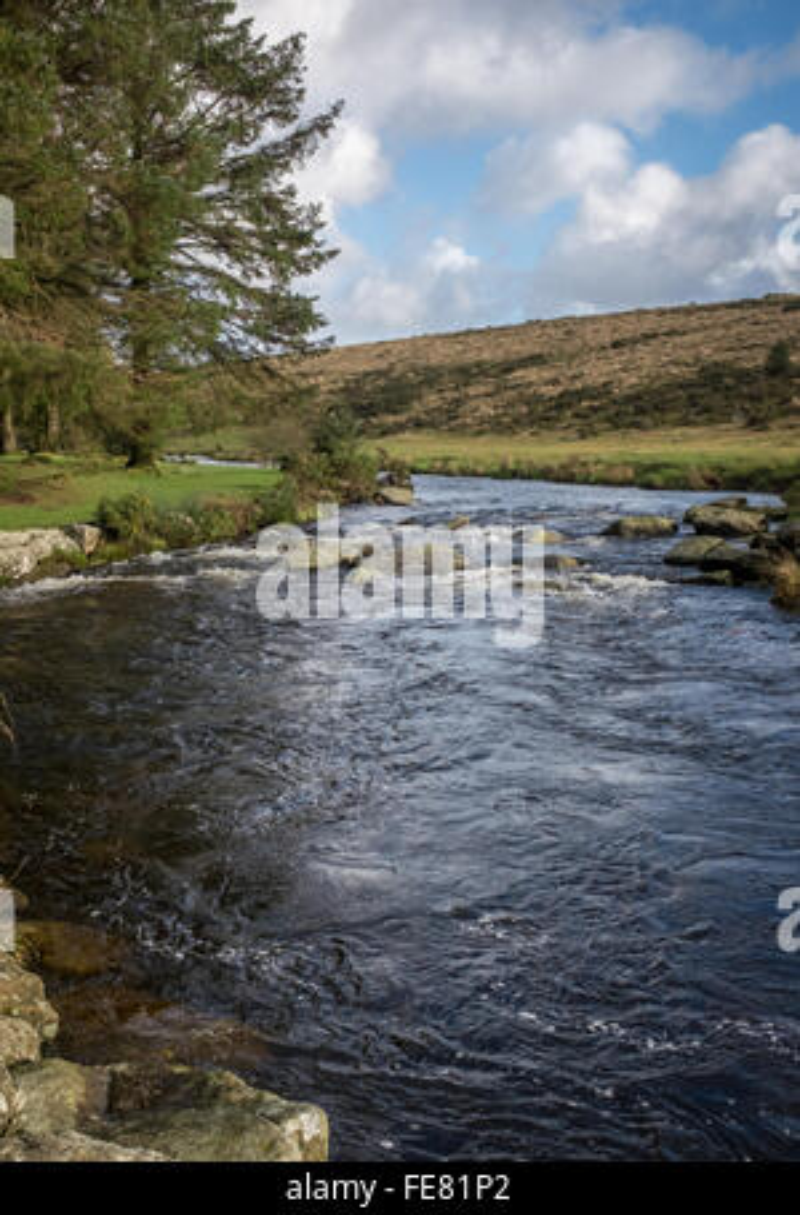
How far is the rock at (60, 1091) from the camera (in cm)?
335.9
